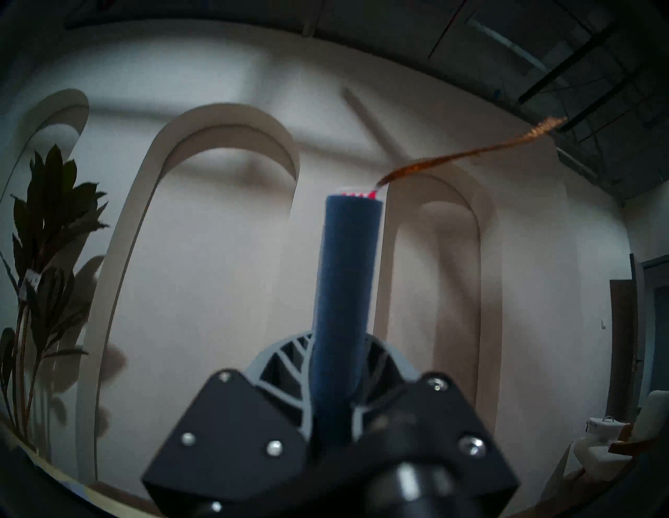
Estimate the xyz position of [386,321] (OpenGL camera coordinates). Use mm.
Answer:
(314, -351, -1427)

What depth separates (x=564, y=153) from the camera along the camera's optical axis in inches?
86.20

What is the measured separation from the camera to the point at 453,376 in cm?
142.9

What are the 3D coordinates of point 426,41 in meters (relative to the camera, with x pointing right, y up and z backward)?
(1.229, 2.820, -2.821)

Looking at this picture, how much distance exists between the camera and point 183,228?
1.311m

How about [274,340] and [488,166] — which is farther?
[488,166]

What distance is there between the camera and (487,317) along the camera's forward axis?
1493 mm

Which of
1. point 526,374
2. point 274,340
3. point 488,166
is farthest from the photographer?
point 488,166

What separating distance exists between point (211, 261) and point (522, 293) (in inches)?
71.80

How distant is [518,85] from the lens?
9.482 ft

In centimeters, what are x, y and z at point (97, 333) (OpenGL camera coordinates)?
(-109.6, -34.8, -101.3)

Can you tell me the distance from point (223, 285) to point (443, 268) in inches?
51.44

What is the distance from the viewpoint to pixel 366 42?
167.5 cm

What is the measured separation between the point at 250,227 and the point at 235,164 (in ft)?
1.352

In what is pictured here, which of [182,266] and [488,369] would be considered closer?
[182,266]

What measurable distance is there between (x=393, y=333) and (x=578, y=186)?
2763 mm

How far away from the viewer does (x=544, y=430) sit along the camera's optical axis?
125.0 centimetres

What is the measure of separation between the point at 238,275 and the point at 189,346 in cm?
42.3

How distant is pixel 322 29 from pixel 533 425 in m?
2.978

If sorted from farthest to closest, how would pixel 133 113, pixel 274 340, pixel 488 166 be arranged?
pixel 488 166
pixel 133 113
pixel 274 340

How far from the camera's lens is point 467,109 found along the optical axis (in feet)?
5.793

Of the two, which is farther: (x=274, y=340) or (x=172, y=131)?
(x=172, y=131)

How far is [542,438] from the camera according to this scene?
4.046ft
